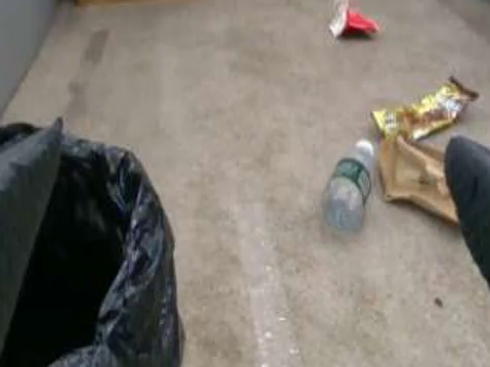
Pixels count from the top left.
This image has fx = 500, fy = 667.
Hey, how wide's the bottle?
about 60 mm
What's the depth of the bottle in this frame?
about 691 mm
